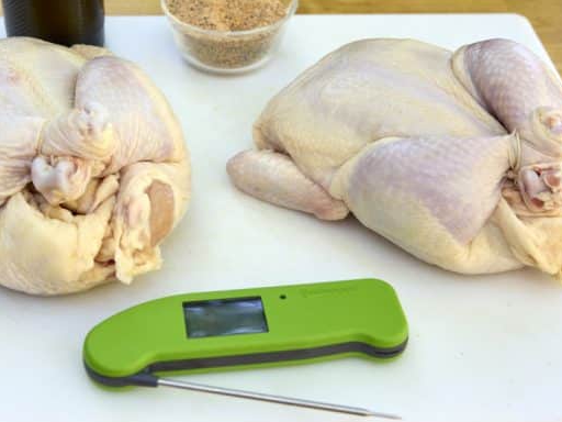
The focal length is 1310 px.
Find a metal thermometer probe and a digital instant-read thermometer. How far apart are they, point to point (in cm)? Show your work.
Metal thermometer probe: at (276, 399), depth ≈ 62.4 cm
Digital instant-read thermometer: at (246, 335), depth ≈ 63.7 cm
Gap across the image ≈ 3.1 cm
Depth gap = 63.7 − 62.4 = 1.3 cm
Distance = √(gap across the image² + depth gap²) = √(3.1² + 1.3²) = 3.4 cm
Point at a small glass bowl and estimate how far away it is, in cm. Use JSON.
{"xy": [229, 41], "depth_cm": 80.5}
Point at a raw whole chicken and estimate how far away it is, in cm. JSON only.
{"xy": [436, 154], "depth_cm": 66.6}
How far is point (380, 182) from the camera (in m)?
0.671
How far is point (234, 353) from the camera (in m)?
0.634
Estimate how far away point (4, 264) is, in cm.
65.6
